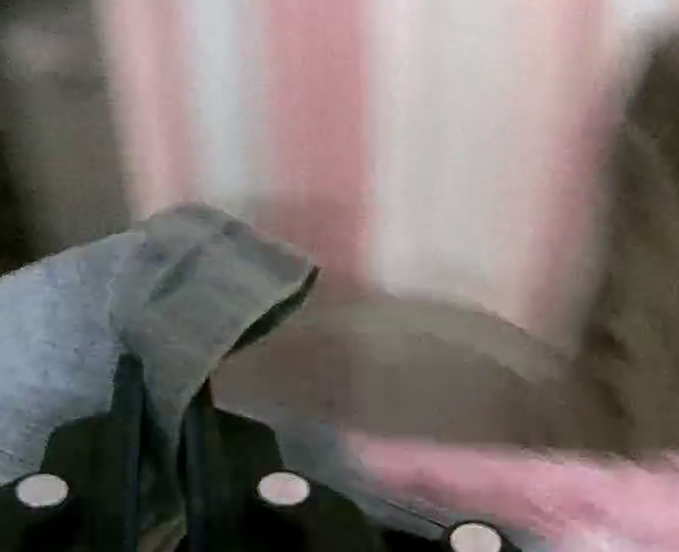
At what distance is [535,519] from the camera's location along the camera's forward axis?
36.8 cm

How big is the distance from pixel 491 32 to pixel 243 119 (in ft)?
1.105

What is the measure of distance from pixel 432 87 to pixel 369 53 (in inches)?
3.45

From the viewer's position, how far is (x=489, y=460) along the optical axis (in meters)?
0.410

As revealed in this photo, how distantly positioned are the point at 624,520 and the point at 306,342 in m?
0.537

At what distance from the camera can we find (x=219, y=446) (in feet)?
0.313

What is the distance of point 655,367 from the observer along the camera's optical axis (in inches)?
26.74

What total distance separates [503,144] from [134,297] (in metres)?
0.716

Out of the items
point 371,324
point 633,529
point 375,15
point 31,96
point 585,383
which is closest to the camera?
point 633,529

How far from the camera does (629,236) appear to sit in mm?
776

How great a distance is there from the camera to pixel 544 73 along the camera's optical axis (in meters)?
0.711

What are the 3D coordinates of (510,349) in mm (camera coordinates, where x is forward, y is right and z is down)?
(830, 237, 101)

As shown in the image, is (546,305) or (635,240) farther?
(546,305)

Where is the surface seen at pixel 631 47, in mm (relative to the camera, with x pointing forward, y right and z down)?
(678, 379, -258)

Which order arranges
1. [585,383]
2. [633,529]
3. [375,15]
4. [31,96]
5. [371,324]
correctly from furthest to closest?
[371,324] → [585,383] → [375,15] → [31,96] → [633,529]

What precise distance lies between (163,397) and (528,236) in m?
0.789

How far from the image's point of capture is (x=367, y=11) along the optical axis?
0.690 meters

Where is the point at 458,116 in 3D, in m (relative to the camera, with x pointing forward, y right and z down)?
(0.754, 0.155, -0.191)

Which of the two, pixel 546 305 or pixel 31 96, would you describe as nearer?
pixel 31 96

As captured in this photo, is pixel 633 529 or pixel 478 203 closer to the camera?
pixel 633 529

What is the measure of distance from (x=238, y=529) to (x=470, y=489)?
13.46 inches

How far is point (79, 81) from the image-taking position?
583mm

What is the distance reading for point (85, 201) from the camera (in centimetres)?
63.2
